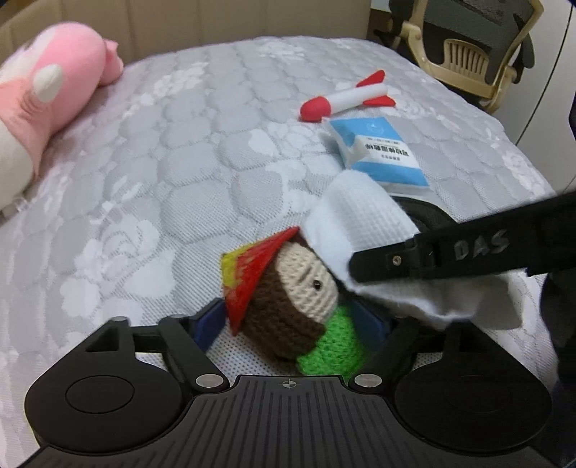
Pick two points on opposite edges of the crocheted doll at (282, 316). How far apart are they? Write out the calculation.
Real span ≈ 5.3 cm
Edge pixels: (244, 333), (338, 293)
Apparent span = √((338 − 244)² + (333 − 293)²) = 102 px
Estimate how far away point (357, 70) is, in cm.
47.5
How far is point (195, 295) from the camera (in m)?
0.200
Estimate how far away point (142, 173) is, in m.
0.274
